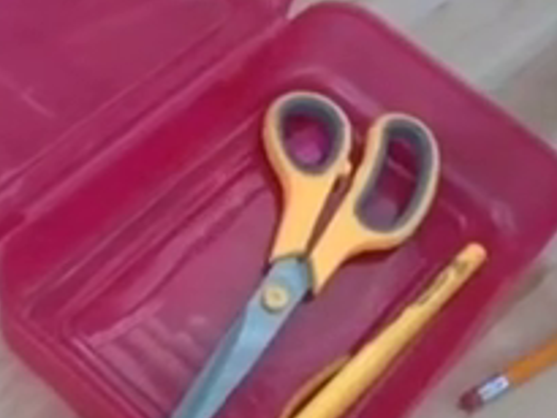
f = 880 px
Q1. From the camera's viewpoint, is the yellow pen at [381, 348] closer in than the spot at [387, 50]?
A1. Yes

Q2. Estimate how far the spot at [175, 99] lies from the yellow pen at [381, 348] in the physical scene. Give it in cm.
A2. roughly 12.5 cm

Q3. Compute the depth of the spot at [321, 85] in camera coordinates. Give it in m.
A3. Its depth is about 0.419 m.

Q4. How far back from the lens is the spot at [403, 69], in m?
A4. The depth is 0.408 m.

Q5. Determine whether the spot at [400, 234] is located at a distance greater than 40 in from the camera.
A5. No

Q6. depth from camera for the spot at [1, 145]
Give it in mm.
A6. The camera is 343 mm from the spot at [1, 145].

